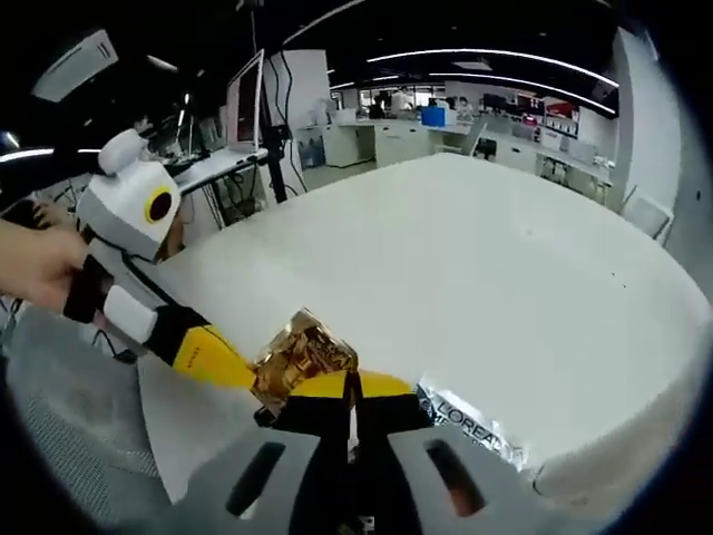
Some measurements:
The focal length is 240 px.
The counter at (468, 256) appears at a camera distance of 11.8 inches.
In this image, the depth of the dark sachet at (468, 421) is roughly 5.3 inches.
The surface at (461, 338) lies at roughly 7.9 inches from the camera.
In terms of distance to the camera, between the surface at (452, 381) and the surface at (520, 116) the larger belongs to the surface at (520, 116).
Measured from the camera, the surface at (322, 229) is 15.6 inches away.
